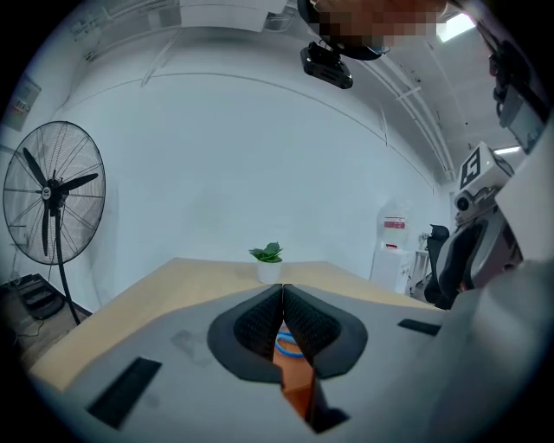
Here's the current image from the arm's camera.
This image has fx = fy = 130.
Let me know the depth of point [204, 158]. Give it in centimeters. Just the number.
64.3
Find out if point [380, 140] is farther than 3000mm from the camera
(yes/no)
no
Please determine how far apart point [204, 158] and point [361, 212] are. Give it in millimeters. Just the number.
1213
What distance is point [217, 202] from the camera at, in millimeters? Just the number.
676
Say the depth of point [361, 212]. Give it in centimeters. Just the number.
100.8
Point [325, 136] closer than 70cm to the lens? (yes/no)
no
